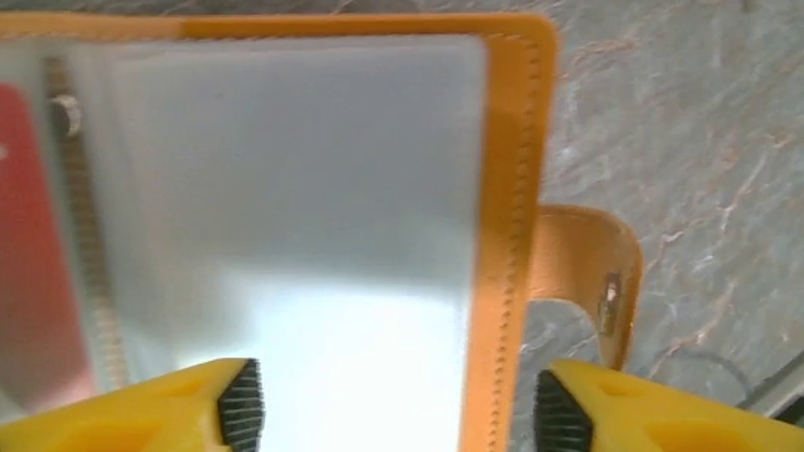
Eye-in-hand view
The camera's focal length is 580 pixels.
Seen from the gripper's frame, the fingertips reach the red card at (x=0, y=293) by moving 6.0 centimetres left, 1.8 centimetres up and 0.1 centimetres back.
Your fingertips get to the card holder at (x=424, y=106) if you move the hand 0.4 centimetres right, 4.1 centimetres up and 1.7 centimetres forward.
